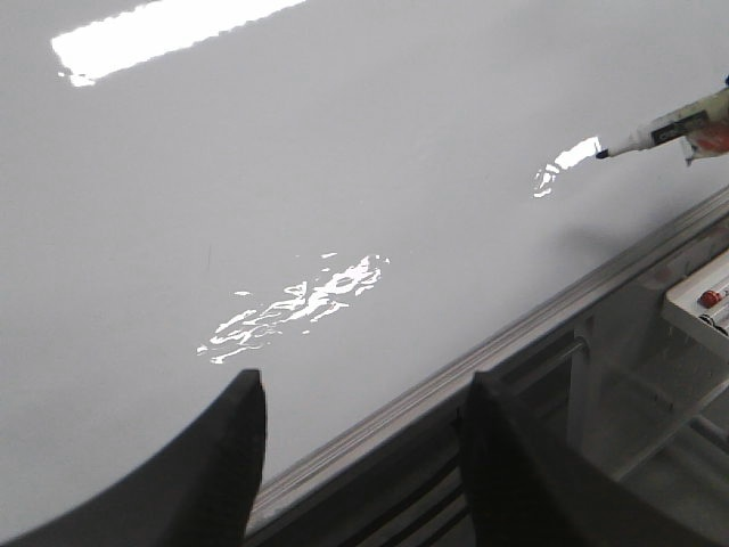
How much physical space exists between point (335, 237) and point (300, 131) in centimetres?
6.8

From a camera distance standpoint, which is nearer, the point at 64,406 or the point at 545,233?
the point at 64,406

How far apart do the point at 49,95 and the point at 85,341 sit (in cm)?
13.3

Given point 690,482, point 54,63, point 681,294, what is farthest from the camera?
point 690,482

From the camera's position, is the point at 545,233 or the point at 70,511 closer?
the point at 70,511

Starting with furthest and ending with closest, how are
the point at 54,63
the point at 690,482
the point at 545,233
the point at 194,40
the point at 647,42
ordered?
1. the point at 690,482
2. the point at 647,42
3. the point at 545,233
4. the point at 194,40
5. the point at 54,63

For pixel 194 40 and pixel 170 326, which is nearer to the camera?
pixel 170 326

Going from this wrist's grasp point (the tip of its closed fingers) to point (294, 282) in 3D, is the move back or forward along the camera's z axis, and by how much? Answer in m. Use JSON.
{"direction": "forward", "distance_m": 0.215}

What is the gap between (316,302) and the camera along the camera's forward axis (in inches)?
13.16

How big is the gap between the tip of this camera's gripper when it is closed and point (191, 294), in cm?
21.9

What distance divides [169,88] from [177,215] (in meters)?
0.074

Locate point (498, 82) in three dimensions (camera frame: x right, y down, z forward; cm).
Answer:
(9.1, -11.5, 38.5)

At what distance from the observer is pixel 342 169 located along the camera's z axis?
34.8 centimetres

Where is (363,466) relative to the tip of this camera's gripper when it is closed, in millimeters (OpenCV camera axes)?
(0, 92, 210)

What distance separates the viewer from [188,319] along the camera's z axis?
0.311 metres

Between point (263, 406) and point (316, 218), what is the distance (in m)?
0.233

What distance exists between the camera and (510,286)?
37.7cm

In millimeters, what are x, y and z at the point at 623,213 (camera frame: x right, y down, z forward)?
(191, -27, 419)

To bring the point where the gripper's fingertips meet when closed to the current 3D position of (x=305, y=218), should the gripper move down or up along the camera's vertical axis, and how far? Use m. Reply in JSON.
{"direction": "up", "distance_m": 0.053}

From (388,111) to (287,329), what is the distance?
152 mm

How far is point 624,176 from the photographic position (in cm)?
42.2

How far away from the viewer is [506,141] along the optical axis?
384mm

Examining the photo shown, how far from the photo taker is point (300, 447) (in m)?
0.321

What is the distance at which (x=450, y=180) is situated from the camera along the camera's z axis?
0.369 m

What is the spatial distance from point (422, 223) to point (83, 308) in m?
0.200

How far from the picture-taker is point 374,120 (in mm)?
357

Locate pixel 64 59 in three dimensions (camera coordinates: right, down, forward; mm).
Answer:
(-163, -104, 308)
